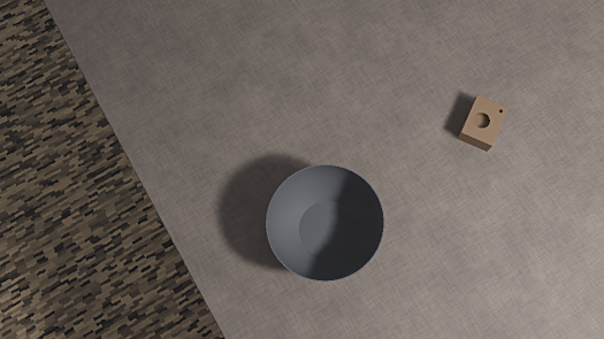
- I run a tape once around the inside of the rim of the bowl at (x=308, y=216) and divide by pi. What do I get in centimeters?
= 16.0
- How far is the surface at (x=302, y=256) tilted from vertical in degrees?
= 43
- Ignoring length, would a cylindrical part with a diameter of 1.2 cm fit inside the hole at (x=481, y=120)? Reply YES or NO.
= YES
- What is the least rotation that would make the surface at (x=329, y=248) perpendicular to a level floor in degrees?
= 90
